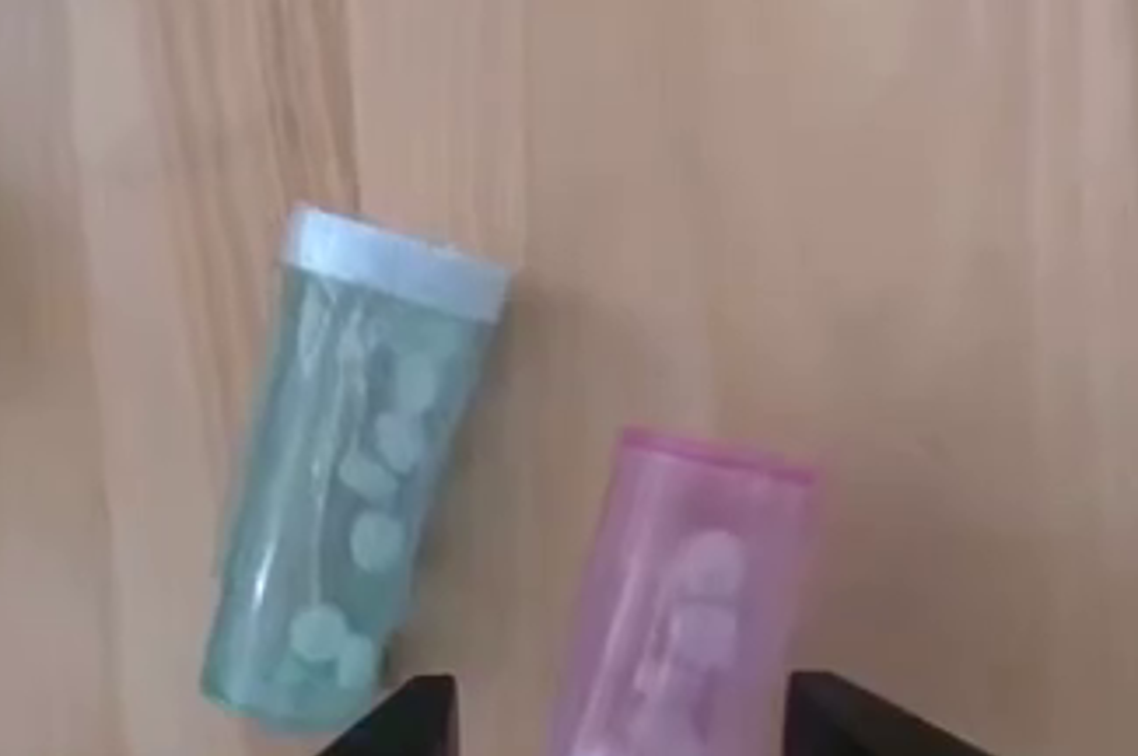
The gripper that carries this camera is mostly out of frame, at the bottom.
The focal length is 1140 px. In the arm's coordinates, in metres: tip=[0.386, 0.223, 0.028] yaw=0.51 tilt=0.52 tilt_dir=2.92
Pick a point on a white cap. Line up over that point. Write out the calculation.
White cap: at (341, 250)
Spot straight below the gripper: (678, 711)
Offset right in the picture ≈ -0.036 m
Offset up in the picture ≈ 0.049 m
Picture right, in the arm's axes = (cos(yaw), sin(yaw)) = (cos(0.51), sin(0.51)) = (0.873, 0.488)
Picture up, in the arm's axes = (-sin(yaw), cos(yaw)) = (-0.488, 0.873)
Move = offset right · picture right + offset up · picture up = -0.036 · (0.873, 0.488) + 0.049 · (-0.488, 0.873) = (-0.055, 0.025) m
Goal = tip + move = (0.386, 0.223) + (-0.055, 0.025) = (0.331, 0.248) m
Length of the move = √((-0.055)² + 0.025²) = 0.060 m
Lined up to begin with (within 0.02 m)? 0.060 ≥ 0.02, so no
